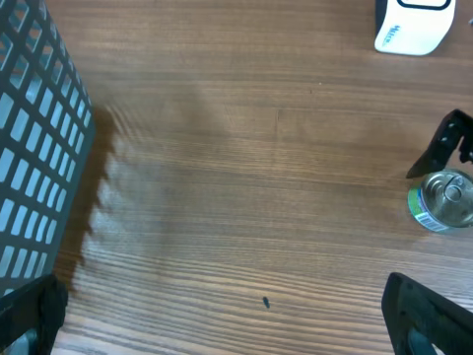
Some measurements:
**How far does the TCP still need to travel forward to reach the level of the can? Report lengths in centimetres. Roughly is fine. Digits only.**
25

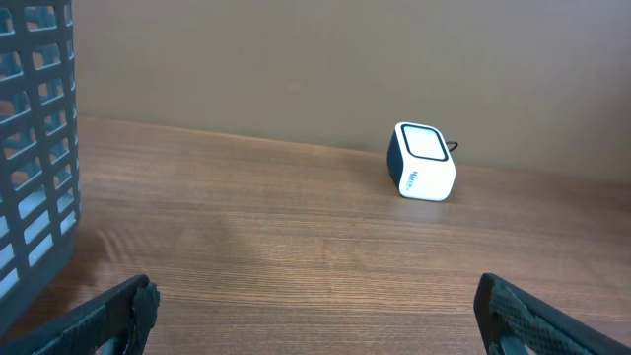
**How far does the TCP still need to travel forward to reach the level of the basket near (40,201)? Report lengths in centimetres. Roughly is fine. Digits only.**
12

